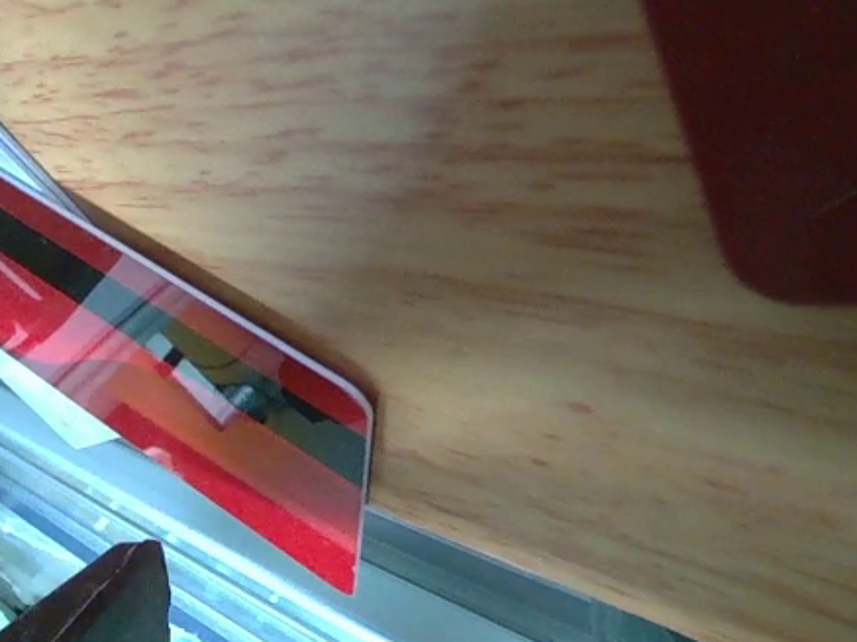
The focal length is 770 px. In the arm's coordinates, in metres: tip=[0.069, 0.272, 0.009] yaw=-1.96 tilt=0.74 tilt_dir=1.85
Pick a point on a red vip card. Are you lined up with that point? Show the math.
Red vip card: at (81, 322)
Spot straight below the gripper: (379, 582)
Gap right in the picture ≈ -0.047 m
Gap up in the picture ≈ 0.017 m
Picture right, in the arm's axes = (cos(yaw), sin(yaw)) = (cos(-1.96), sin(-1.96)) = (-0.379, -0.925)
Picture up, in the arm's axes = (-sin(yaw), cos(yaw)) = (0.925, -0.379)
Move = gap right · picture right + gap up · picture up = -0.047 · (-0.379, -0.925) + 0.017 · (0.925, -0.379) = (0.034, 0.037) m
New position = tip + move = (0.069, 0.272) + (0.034, 0.037) = (0.103, 0.309) m
Distance to move = √(0.034² + 0.037²) = 0.050 m
Lined up (within 0.02 m)? 0.050 ≥ 0.02, so no
